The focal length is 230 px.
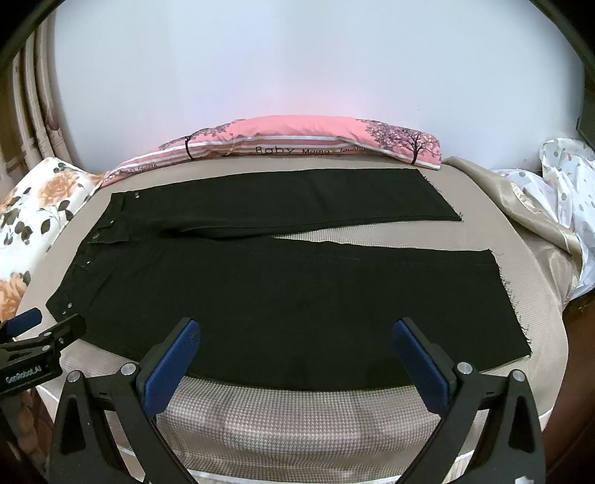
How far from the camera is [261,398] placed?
180 millimetres

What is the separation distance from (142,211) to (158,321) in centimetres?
27.4

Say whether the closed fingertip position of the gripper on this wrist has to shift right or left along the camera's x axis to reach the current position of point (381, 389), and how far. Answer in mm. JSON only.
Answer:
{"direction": "right", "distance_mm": 80}

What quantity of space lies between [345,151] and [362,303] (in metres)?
0.408

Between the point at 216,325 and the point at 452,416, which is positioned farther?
the point at 216,325

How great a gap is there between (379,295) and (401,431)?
0.518 ft

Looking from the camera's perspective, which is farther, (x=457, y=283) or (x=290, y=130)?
(x=290, y=130)

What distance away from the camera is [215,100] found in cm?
58.0

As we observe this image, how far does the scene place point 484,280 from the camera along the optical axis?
252mm

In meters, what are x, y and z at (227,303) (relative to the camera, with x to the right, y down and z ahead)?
(-0.080, 0.059, 0.255)

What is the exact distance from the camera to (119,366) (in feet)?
0.614

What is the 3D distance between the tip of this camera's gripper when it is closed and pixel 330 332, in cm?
11.4

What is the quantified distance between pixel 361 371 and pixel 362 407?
0.122 ft

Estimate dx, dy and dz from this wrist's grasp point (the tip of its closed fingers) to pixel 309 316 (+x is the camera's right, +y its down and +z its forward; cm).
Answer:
(1.3, 3.2, 11.3)

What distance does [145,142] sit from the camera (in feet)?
2.196

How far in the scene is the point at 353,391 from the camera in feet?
0.596

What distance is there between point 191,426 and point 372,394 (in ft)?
0.572

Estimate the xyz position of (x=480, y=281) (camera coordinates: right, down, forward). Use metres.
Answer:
(0.267, 0.042, 0.252)

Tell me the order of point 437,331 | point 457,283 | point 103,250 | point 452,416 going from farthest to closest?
1. point 103,250
2. point 457,283
3. point 437,331
4. point 452,416

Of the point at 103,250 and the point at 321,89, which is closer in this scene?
the point at 103,250

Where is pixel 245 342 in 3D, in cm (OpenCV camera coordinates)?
(-5.2, 9.3, 22.2)

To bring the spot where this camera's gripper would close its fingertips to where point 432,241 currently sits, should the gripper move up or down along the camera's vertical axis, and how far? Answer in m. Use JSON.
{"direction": "up", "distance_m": 0.054}

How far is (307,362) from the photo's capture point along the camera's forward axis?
20.6 centimetres

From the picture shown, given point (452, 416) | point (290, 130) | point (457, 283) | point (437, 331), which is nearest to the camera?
point (452, 416)

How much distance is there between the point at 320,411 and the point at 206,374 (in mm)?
116

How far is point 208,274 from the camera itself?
0.932 ft

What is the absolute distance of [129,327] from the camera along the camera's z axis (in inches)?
8.87
